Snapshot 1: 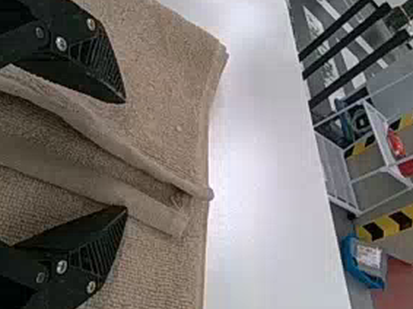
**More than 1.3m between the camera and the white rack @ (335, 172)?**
Yes.

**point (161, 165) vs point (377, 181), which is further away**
Point (377, 181).

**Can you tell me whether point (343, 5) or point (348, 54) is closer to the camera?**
Point (348, 54).

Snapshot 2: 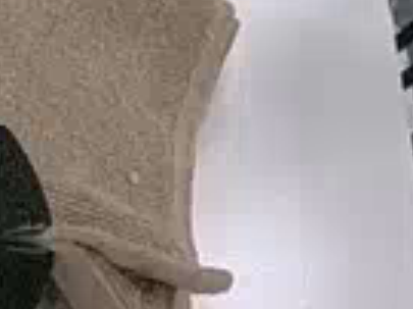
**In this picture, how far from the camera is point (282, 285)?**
0.31m.

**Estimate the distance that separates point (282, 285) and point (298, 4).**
0.25m.

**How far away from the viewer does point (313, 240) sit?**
0.35m.

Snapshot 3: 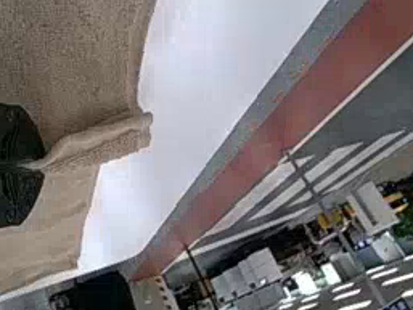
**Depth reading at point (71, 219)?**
0.46m.

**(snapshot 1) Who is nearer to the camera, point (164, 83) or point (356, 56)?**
Point (164, 83).

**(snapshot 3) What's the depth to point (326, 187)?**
6.53m.

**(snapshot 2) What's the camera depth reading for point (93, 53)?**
0.31m.

